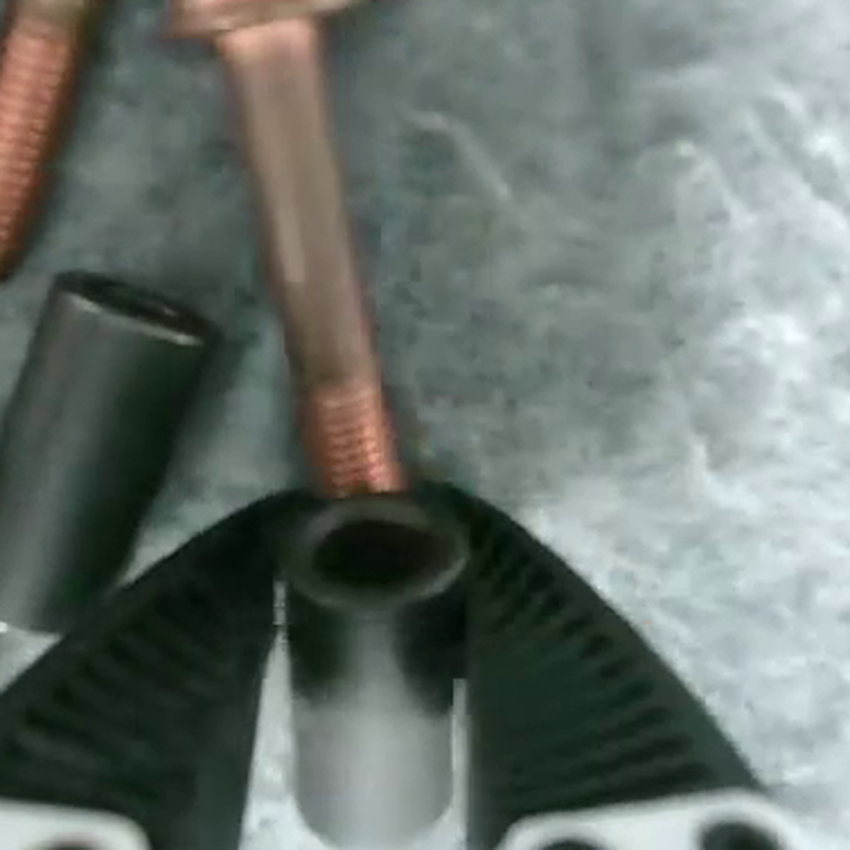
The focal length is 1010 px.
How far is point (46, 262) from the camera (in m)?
0.10
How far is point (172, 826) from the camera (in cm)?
7.7
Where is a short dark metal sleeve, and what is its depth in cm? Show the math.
Location: (107, 384)
Opposite edges: (16, 628), (142, 290)
Apparent span = √((142 - 16)² + (628 - 290)²) = 361 px
Physical span ≈ 3.6 cm
Distance from the camera = focal length × physical span / apparent span = 1010 × 3.6 / 361 = 10.1 cm
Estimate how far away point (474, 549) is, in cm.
11.2
